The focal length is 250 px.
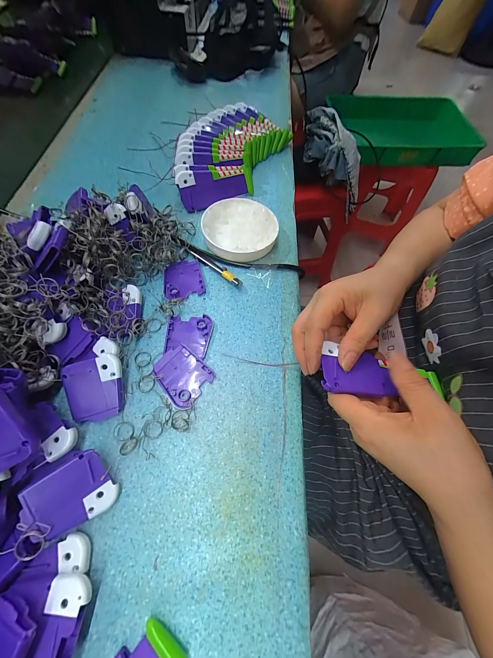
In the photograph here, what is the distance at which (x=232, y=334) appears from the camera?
0.30 meters

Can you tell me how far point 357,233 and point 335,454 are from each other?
1228 mm

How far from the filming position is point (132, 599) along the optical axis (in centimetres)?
19.6

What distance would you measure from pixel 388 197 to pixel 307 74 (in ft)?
2.35

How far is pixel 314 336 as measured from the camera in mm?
228

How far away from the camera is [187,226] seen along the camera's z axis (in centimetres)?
35.8

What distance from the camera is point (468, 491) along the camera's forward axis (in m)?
0.16

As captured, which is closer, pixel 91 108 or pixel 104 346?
pixel 104 346

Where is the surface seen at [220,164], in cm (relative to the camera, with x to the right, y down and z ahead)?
(-4.1, -25.8, 38.7)

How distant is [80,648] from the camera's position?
18.5 centimetres

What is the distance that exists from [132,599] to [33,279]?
30.2 centimetres

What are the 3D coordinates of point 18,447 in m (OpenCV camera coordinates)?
(-0.168, 0.087, 0.181)

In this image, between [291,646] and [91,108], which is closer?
[291,646]

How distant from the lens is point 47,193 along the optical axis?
386 millimetres

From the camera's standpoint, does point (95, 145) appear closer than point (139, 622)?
No

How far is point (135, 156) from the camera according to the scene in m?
0.44

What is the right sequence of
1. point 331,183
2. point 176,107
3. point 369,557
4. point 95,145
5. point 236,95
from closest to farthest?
point 369,557, point 95,145, point 176,107, point 236,95, point 331,183

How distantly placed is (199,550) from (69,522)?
0.358 ft

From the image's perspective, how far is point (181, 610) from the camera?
0.20m

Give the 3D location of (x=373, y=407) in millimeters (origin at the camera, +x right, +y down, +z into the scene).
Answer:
(103, 64, 200)

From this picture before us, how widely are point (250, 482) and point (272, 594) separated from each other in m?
0.08

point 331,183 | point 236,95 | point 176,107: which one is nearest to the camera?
point 176,107

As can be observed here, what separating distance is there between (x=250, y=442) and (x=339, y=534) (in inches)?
6.84
